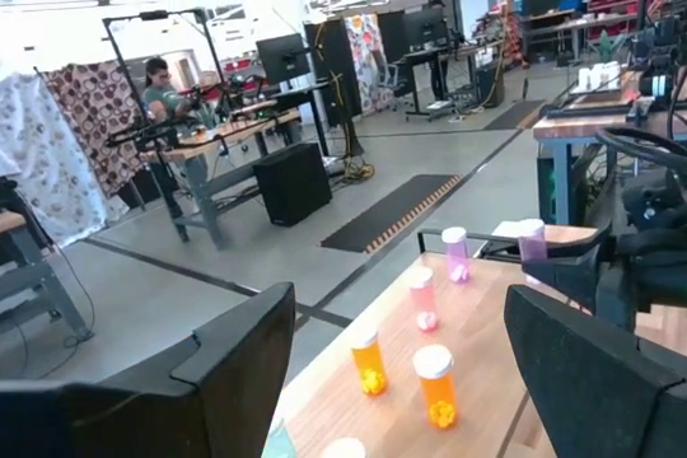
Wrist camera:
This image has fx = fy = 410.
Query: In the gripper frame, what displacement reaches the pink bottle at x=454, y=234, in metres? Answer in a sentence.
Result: The TCP reaches the pink bottle at x=454, y=234 after a tool-frame translation of 0.083 m right, 0.106 m down and 0.342 m forward.
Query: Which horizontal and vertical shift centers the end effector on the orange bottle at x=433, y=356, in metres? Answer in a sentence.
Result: Relative to where the gripper currently aims, the orange bottle at x=433, y=356 lies 0.034 m right and 0.131 m down.
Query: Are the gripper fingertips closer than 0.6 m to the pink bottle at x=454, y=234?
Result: Yes
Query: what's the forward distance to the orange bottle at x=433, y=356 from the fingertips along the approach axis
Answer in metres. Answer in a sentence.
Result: The along-axis distance from the fingertips to the orange bottle at x=433, y=356 works out to 0.153 m.
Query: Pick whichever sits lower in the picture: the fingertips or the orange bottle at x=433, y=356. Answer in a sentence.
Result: In the picture, the orange bottle at x=433, y=356 appears lower than the fingertips.
